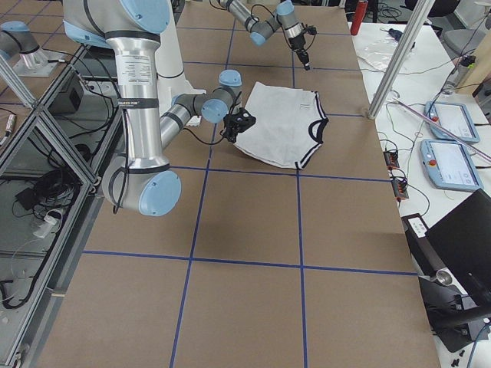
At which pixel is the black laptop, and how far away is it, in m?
(462, 239), 0.866 m
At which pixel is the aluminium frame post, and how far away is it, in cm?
(421, 12), 101.4 cm
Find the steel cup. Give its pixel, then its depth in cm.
(444, 276), 105.3 cm
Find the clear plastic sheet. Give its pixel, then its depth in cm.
(379, 51), 197.2 cm
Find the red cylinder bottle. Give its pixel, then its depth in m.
(360, 13), 1.981 m
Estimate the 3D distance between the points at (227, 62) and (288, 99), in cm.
48.9
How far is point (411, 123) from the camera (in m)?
1.577
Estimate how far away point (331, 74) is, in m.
1.651
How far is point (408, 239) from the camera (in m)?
1.081
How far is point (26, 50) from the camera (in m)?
1.608
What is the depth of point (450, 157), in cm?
140.8
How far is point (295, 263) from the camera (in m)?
1.013
